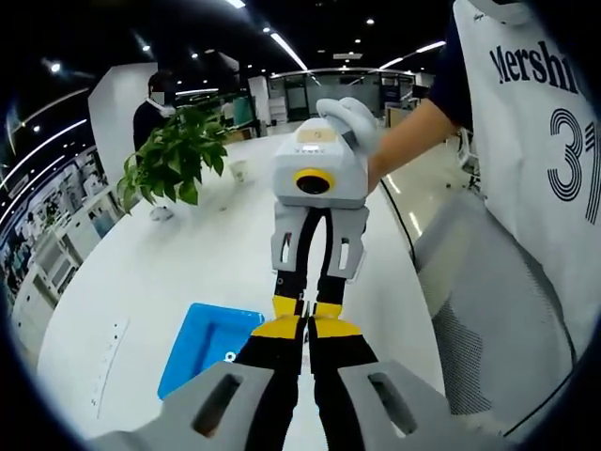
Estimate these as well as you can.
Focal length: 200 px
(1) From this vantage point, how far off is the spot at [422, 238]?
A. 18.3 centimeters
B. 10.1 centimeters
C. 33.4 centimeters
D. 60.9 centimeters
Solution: C
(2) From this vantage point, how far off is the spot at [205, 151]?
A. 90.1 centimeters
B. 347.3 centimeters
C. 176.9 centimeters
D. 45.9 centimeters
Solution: D
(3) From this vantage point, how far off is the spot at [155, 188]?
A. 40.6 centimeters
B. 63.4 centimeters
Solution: A
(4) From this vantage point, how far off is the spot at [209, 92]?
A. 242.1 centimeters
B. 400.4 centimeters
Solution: B
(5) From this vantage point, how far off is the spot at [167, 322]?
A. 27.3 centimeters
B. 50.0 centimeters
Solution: A
